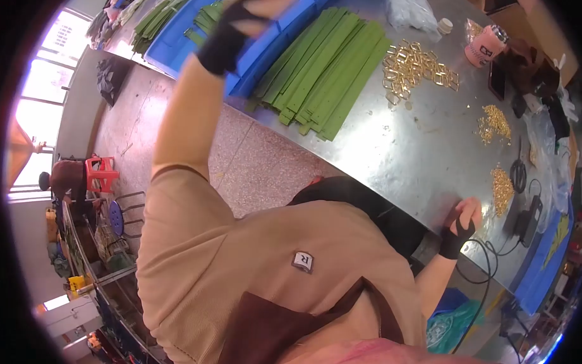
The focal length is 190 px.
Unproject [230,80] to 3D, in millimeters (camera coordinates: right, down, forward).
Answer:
(-131, -211, 353)

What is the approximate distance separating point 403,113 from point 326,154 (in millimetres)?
207

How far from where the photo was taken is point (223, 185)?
132.3 cm

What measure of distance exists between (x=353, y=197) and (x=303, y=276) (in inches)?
15.58

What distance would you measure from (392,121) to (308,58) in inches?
9.33

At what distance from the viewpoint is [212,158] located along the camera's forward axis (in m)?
1.350

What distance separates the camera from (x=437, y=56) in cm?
33.2

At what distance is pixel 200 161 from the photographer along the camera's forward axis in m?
0.296

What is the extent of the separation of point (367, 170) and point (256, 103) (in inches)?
11.68

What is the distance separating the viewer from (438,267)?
0.979 ft

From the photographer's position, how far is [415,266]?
2.892 ft

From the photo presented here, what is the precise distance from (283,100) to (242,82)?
9.7 centimetres

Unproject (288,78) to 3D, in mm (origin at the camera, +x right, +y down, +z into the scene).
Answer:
(-9, -220, 373)

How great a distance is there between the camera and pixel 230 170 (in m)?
1.296

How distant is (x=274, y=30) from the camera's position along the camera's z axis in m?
0.319

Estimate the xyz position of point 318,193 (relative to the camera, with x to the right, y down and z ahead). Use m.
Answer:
(0.075, 0.033, 0.535)

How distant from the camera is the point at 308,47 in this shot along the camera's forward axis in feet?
1.209

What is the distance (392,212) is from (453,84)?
41.5cm
